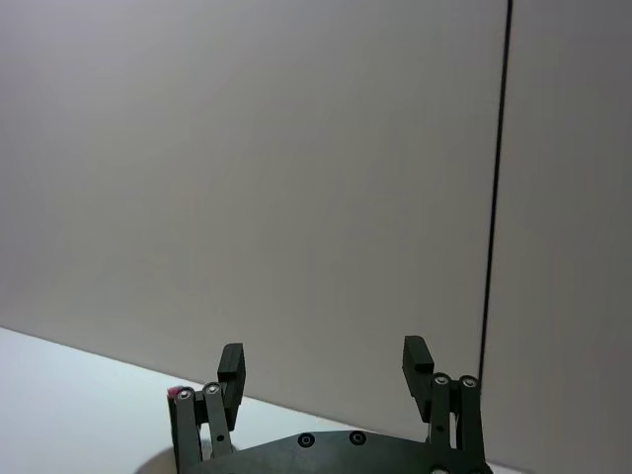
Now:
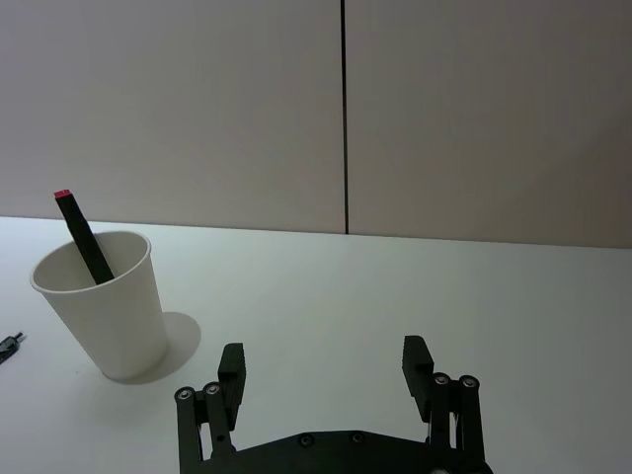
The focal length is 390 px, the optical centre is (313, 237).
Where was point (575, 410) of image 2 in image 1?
out of view
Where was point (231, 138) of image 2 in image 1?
[349, 323]
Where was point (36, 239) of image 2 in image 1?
[129, 391]
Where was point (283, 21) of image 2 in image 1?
[426, 218]
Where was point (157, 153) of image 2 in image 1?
[268, 324]
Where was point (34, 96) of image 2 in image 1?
[169, 255]
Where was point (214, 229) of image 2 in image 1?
[312, 416]
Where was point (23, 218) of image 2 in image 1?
[124, 362]
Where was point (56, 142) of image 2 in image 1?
[175, 298]
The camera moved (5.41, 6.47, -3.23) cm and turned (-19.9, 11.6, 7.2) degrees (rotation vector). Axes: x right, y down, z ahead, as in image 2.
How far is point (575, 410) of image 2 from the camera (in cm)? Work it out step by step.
Same point in image 1: out of view, so can't triangulate
Depth by eye ≈ 31.0 cm
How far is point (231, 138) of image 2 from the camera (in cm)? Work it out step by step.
Same point in image 1: (349, 323)
Lens distortion: small
Corrected for the turn = (349, 323) rotated by (19.9, -11.6, -7.2) degrees = (271, 186)
Shift in y = 186 − 138 = 48 px
Pixels from centre = 186 − 237 = -51 px
Depth = (focal length × move down − pixels from centre × move ahead) / shift = (390 × 6.47 − (-51) × (-3.23)) / 48 = (2523.3 − 164.73) / 48 = 2358.57 / 48 = 49.1 cm
